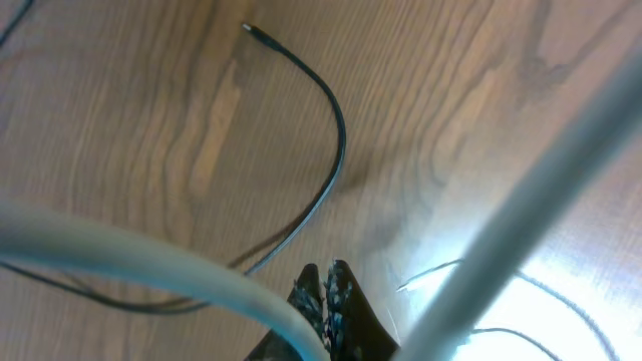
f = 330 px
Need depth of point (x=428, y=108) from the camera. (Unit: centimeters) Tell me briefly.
25.7 cm, roughly.

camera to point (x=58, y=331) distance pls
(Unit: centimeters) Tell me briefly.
Its depth is about 30.5 cm.

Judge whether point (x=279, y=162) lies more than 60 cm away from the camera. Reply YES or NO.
NO.

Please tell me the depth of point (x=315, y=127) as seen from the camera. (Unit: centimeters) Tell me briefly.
Maybe 26.7 cm.

